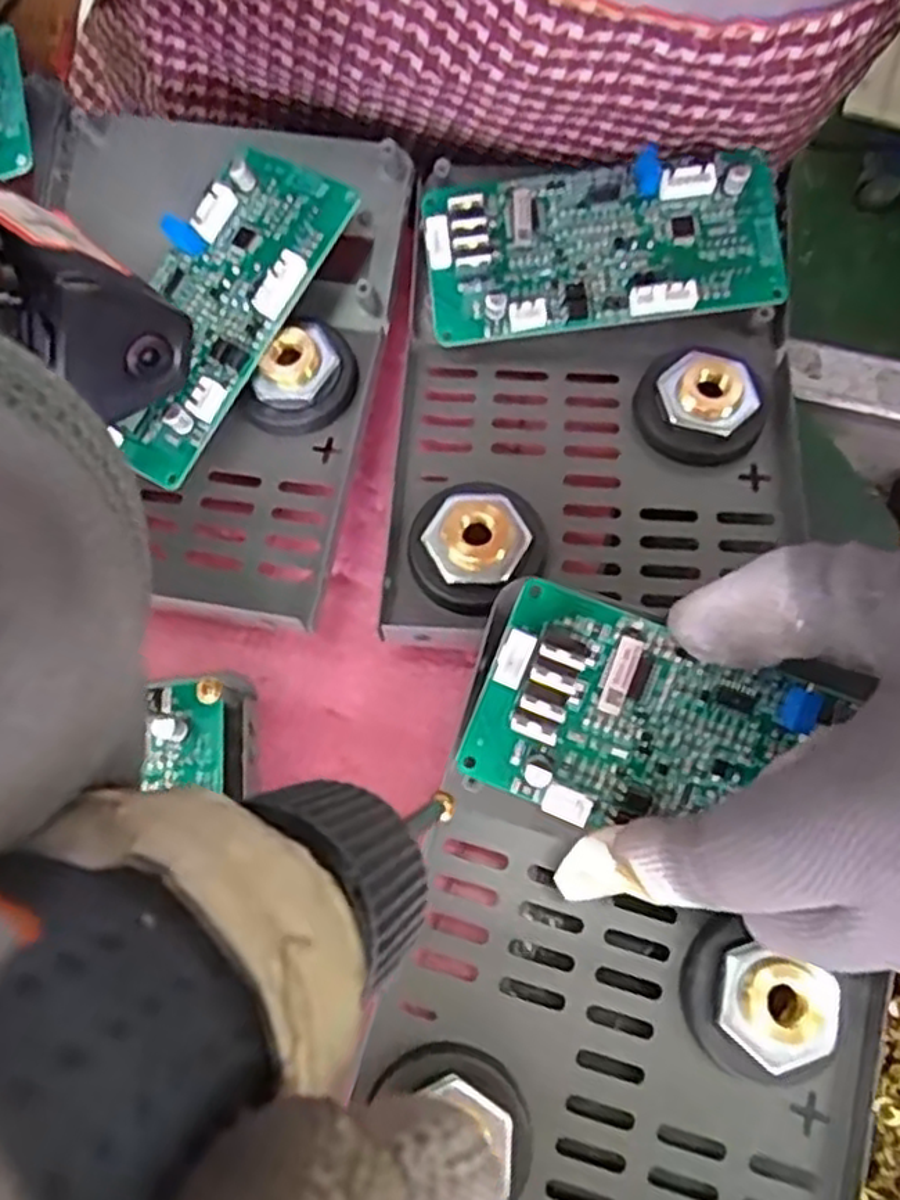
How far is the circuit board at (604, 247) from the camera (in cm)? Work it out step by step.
Endpoints: (425, 266), (778, 219)
Real span ≈ 10.6 cm
Span in the image = sqrt((778 - 425)^2 + (266 - 219)^2) = 356 px
Focal length ≈ 840 px
Depth = focal length * real span / span in the image = 840 * 10.6 / 356 = 25.0 cm
